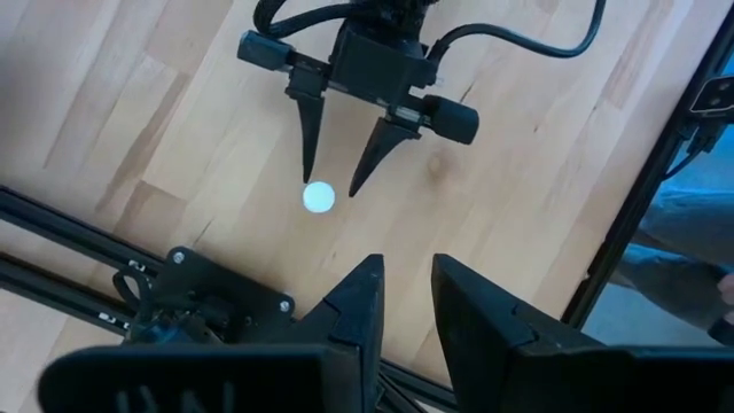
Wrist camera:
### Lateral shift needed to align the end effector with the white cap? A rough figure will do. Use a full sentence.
Measured left/right from the fingertips, the white cap sits 6 centimeters left.

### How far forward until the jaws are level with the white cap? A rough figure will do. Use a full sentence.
Ignoring sideways offset, the white cap is ahead of the fingertips along the gripper's axis by 24 centimeters.

